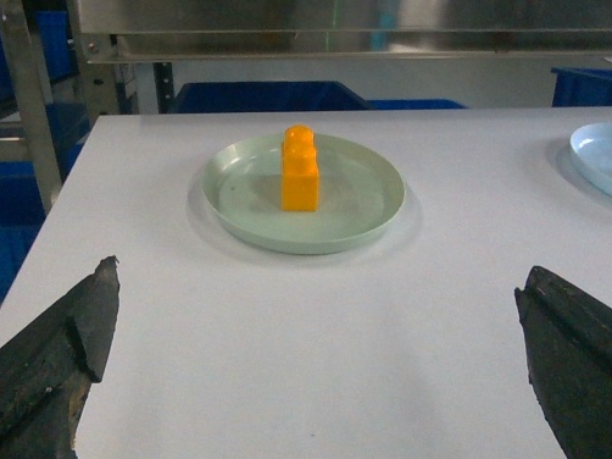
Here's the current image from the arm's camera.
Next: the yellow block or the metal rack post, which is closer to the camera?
The yellow block
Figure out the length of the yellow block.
About 7.4 centimeters
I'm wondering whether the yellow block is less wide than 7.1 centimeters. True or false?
True
